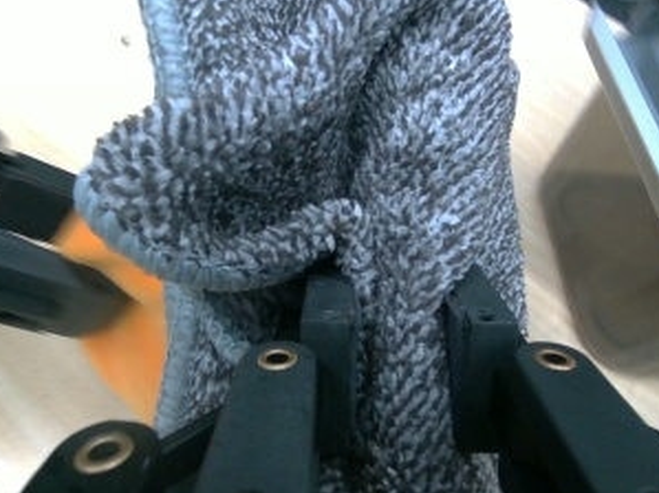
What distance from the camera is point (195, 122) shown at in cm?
7.3

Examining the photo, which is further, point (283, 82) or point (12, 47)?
point (12, 47)

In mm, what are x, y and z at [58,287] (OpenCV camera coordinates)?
(-63, 10, 113)

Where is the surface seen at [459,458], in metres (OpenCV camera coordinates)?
(0.022, 0.035, 0.078)

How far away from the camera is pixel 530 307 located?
232mm

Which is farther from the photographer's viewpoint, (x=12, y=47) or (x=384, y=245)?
(x=12, y=47)

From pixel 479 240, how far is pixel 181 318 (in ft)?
0.193

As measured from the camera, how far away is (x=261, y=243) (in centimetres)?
8.3

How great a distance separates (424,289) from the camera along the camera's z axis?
8.2cm

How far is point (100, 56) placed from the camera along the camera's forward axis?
27.2 centimetres

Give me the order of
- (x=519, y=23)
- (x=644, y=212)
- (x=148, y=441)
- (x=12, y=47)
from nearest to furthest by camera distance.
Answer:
1. (x=148, y=441)
2. (x=644, y=212)
3. (x=12, y=47)
4. (x=519, y=23)

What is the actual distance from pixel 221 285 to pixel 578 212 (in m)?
0.210

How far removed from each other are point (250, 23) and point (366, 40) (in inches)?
0.85

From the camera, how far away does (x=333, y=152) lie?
88 mm

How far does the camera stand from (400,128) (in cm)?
8.6

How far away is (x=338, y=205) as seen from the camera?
0.286ft

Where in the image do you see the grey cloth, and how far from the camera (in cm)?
(320, 130), 8.3 cm
